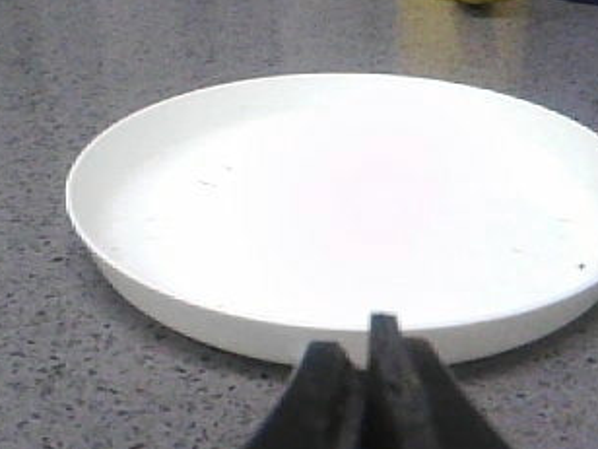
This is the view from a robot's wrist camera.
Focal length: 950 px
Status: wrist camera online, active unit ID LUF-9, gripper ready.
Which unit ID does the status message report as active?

The active unit ID is LUF-9.

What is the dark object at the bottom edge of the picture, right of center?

The gripper's fingers

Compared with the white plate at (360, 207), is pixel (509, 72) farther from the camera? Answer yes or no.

Yes.

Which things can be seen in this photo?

A white plate, a speckled grey surface, dark gripper fingers, and part of something yellow

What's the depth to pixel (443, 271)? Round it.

0.29 m.

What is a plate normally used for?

It is normally used for holding or serving food.

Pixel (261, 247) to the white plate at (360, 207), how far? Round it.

0.04 m.

